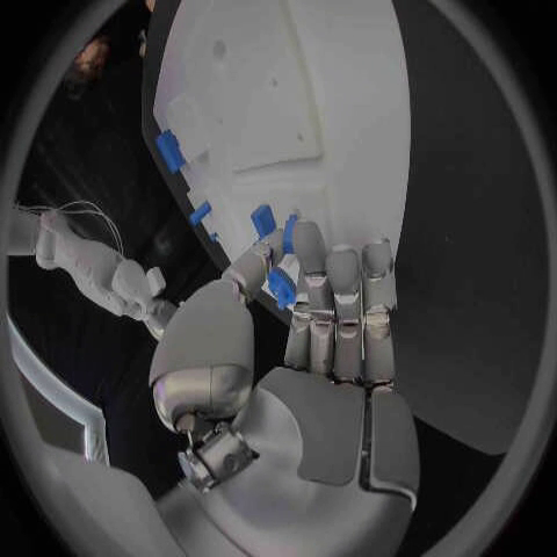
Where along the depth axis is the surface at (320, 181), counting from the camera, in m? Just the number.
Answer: 0.103
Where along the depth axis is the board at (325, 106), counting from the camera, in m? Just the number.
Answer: 0.068
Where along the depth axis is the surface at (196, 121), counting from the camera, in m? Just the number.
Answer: 0.134
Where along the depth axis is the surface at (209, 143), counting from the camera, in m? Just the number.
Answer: 0.150
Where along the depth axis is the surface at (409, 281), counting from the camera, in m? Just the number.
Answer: 0.107
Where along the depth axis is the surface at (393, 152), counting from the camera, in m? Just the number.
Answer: 0.062
